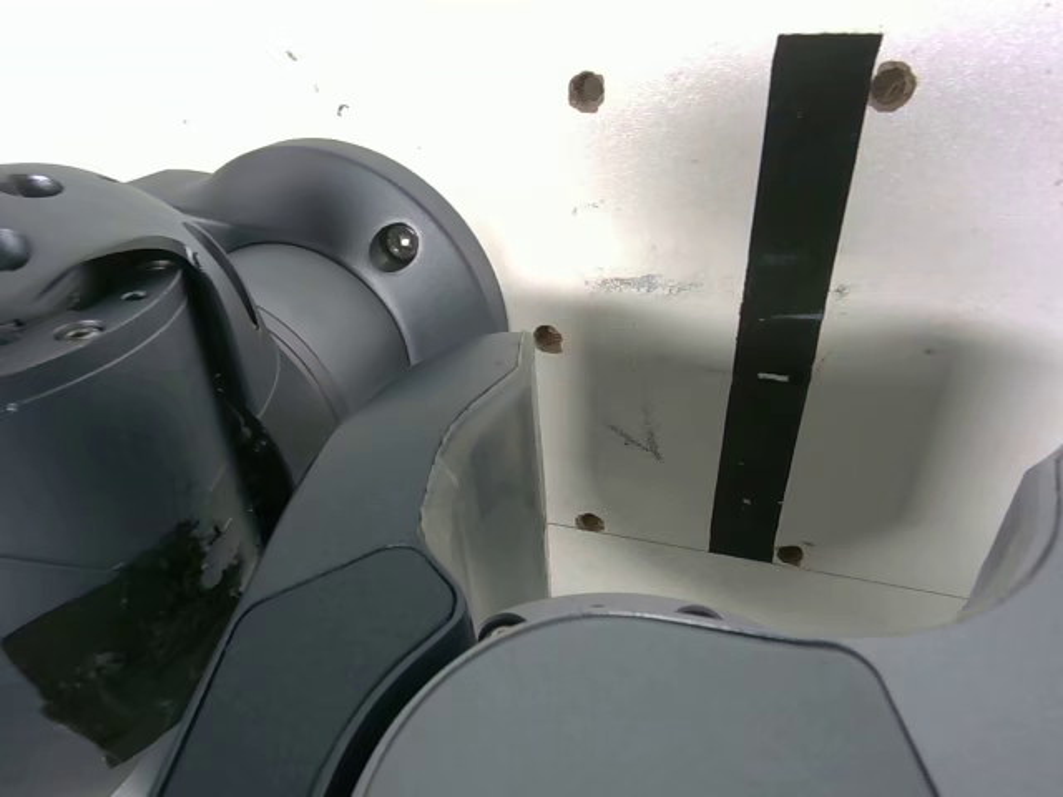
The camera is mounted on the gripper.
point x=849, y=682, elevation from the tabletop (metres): 0.124
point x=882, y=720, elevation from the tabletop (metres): 0.126
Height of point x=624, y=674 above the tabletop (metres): 0.127
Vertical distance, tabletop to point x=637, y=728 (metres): 0.131
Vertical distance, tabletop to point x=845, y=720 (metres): 0.127
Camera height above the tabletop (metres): 0.161
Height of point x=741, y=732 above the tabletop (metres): 0.130
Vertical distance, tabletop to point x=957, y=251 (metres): 0.000
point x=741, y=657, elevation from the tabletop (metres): 0.123
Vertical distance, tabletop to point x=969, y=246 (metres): 0.000
